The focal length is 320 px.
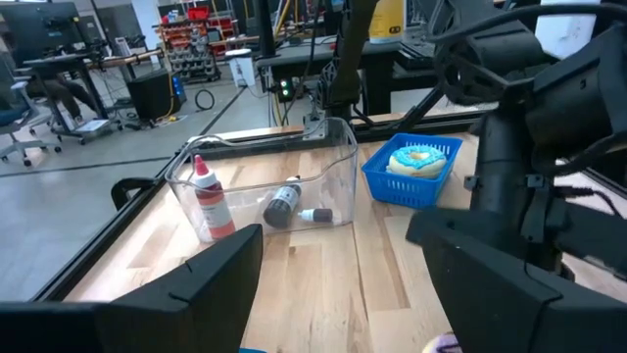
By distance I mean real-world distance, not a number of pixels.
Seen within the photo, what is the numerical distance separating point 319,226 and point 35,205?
3.133 metres

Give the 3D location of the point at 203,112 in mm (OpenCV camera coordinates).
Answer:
(-1545, -919, 4328)

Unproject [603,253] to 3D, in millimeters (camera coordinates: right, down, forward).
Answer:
(179, 46, 196)

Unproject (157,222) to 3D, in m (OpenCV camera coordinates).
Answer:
(-0.256, 0.069, 0.509)

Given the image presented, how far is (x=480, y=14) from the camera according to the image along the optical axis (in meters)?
0.276

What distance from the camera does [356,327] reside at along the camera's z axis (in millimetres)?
302

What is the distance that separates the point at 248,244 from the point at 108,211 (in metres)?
2.708

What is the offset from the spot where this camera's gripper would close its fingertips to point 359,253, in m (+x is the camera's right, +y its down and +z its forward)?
(0.042, 0.072, 0.281)

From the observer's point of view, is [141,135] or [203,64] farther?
[203,64]

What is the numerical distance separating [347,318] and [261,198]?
0.183 m

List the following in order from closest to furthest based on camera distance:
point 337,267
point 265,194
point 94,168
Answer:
point 337,267
point 265,194
point 94,168

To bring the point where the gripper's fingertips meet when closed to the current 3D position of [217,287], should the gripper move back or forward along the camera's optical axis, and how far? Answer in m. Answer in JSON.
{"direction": "back", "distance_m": 0.041}

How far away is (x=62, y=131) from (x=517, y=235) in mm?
4774

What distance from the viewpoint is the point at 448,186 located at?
0.497 m

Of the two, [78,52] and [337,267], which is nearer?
[337,267]

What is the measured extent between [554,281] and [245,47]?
225.33 inches

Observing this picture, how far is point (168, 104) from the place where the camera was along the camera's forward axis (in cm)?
411.0

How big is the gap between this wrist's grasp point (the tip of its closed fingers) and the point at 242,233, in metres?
0.035

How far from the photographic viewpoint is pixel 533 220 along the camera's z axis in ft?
0.728

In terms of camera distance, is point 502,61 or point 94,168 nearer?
point 502,61

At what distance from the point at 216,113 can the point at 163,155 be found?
1254 mm

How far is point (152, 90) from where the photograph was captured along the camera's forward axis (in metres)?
3.882

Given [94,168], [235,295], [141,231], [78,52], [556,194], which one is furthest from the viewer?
[78,52]

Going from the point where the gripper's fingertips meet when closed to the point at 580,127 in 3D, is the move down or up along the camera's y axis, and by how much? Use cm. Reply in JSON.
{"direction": "up", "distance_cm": 5.1}

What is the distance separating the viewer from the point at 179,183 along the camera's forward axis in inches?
15.67

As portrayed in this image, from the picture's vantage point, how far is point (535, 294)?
0.061 metres

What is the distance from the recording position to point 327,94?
0.622 m
